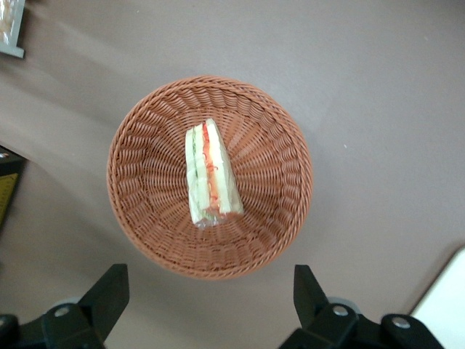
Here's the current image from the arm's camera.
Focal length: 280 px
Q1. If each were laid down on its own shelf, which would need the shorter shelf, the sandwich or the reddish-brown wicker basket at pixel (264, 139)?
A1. the sandwich

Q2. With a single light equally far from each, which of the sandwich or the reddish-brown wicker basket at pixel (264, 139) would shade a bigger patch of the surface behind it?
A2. the reddish-brown wicker basket

